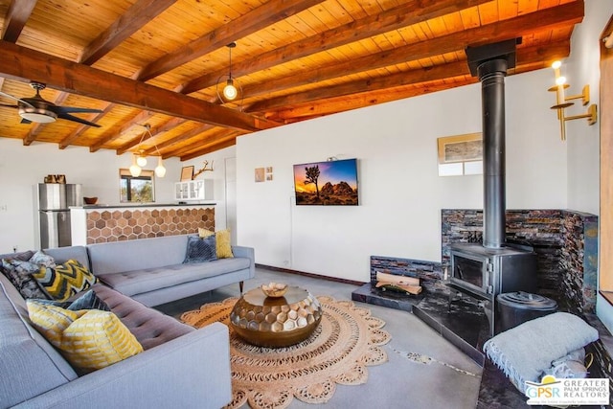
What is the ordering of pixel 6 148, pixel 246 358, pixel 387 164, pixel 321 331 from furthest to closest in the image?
pixel 6 148
pixel 387 164
pixel 321 331
pixel 246 358

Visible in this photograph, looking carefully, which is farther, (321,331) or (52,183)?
(52,183)

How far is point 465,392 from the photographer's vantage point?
204 cm

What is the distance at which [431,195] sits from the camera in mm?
3936

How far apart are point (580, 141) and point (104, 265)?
4931 millimetres

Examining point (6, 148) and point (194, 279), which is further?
point (6, 148)

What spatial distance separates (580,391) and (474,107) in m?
3.10

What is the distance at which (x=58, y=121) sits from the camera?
5.84 metres

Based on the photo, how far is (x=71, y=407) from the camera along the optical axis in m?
1.10

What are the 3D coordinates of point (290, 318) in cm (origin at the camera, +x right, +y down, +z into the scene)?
(-13, 93, 245)

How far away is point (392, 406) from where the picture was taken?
1902 mm

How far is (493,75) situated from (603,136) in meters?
1.32

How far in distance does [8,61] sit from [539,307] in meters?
5.15

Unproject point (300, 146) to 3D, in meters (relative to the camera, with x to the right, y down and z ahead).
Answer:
(-0.11, -1.02, 5.24)

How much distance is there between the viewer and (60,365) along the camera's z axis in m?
1.18

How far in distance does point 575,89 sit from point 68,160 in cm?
940

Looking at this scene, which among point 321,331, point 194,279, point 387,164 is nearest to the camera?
point 321,331

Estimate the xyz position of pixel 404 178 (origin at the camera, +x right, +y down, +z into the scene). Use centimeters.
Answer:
(136, -36, 416)

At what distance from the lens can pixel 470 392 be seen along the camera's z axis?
6.67ft

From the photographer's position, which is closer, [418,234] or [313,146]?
[418,234]

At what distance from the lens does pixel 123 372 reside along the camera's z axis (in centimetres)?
125

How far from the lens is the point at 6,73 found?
294 cm

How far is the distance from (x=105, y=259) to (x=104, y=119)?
363 cm
